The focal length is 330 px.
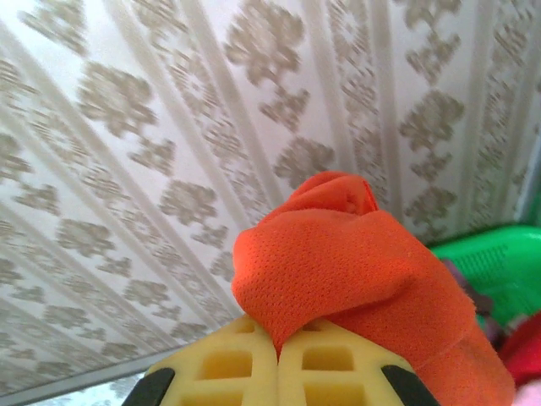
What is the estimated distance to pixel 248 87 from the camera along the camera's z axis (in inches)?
11.76

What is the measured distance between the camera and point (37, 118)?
29.4cm

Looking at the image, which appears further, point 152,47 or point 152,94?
point 152,94

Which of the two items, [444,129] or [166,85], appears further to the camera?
[444,129]

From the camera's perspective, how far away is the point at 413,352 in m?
0.090

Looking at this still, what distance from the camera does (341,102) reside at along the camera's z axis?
319 mm

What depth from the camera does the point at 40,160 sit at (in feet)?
1.057

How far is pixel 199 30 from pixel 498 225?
47.9 centimetres

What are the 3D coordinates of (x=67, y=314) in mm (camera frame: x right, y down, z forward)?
(-317, 172, 503)

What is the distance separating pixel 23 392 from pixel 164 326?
1.151 ft

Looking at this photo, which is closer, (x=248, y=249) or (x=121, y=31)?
(x=248, y=249)

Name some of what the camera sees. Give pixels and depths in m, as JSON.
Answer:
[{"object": "shared orange t-shirt", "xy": [355, 263], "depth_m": 0.085}]

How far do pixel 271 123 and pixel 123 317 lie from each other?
40.8cm

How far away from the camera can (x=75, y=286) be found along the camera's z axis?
1.510ft

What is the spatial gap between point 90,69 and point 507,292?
0.601m

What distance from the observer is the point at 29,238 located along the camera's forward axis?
1.277ft

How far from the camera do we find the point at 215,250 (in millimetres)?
444

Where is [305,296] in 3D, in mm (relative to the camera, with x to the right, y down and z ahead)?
(8, 22, 79)
